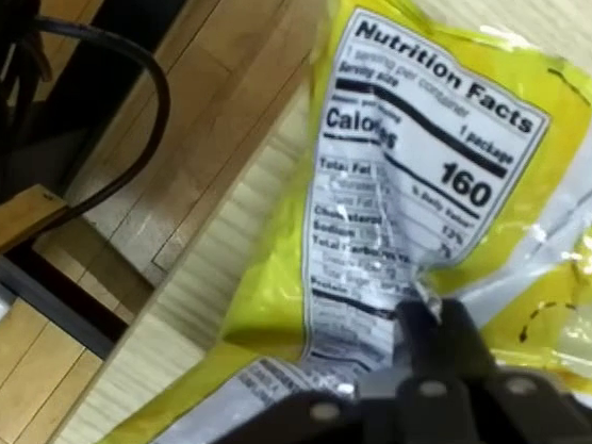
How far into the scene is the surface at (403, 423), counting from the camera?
The surface at (403, 423) sits 4.5 in from the camera.
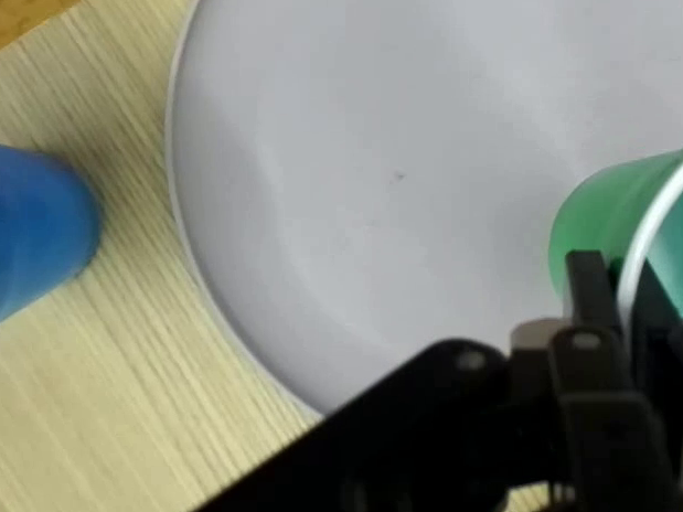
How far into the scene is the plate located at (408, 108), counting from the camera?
The plate located at (408, 108) sits 12.8 in from the camera.
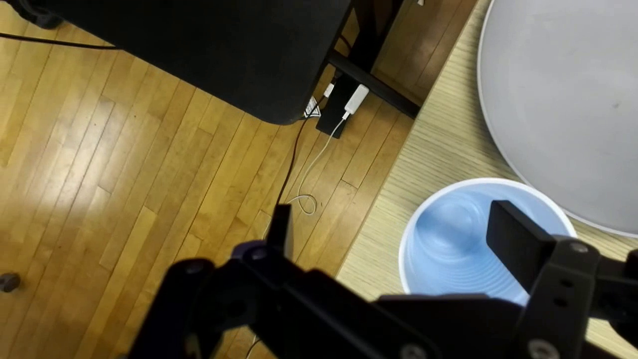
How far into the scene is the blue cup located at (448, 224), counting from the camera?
The blue cup located at (448, 224) sits 12.0 in from the camera.
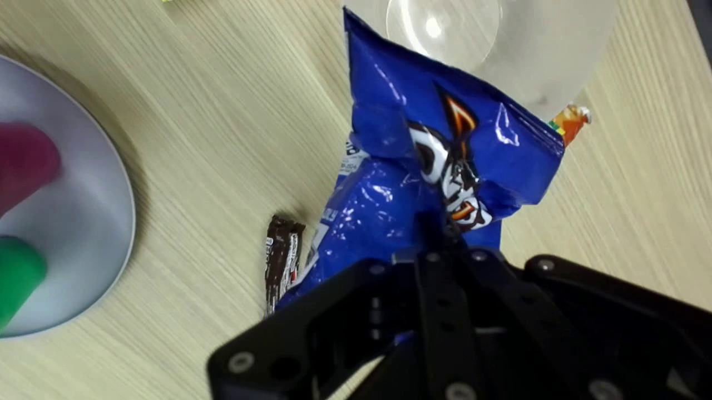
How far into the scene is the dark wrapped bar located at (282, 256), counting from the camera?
The dark wrapped bar located at (282, 256) sits 15.8 in from the camera.
